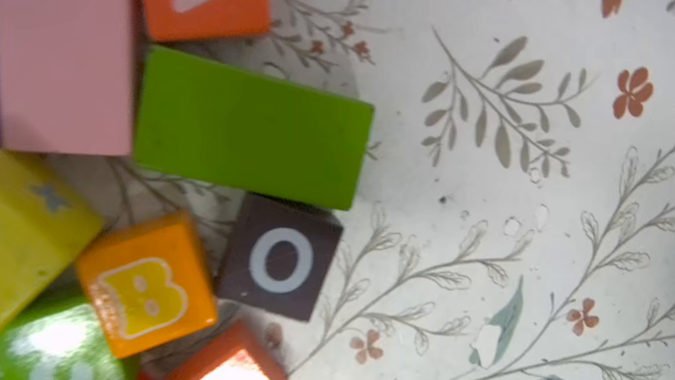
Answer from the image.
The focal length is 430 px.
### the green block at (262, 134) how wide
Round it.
around 3 centimetres

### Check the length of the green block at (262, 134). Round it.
around 6 centimetres

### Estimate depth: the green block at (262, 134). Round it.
around 12 centimetres

